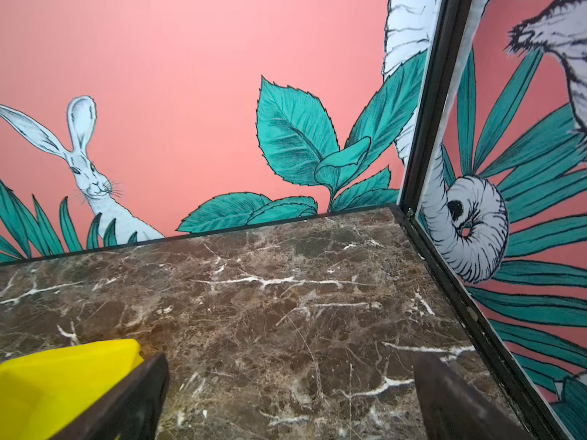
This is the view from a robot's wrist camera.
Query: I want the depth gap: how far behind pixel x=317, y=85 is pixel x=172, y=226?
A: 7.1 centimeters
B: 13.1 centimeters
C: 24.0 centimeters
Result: B: 13.1 centimeters
